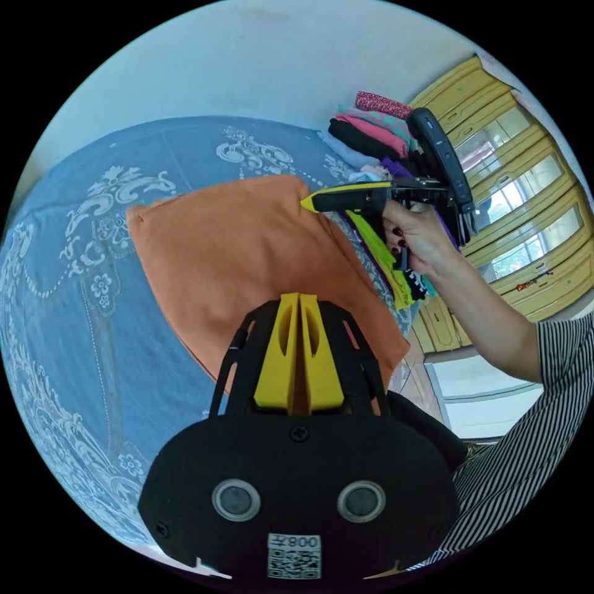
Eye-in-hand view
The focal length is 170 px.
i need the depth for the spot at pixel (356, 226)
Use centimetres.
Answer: I'd say 49.8 cm.
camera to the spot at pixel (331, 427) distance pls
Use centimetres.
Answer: The spot at pixel (331, 427) sits about 4.9 cm away.
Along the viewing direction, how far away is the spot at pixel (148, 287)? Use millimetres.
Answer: 212 mm, roughly.
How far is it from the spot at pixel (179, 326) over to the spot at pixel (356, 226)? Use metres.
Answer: Approximately 0.526 m.
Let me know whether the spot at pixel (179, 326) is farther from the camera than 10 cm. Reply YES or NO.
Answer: YES
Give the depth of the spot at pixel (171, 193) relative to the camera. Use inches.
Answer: Close to 10.9 in.
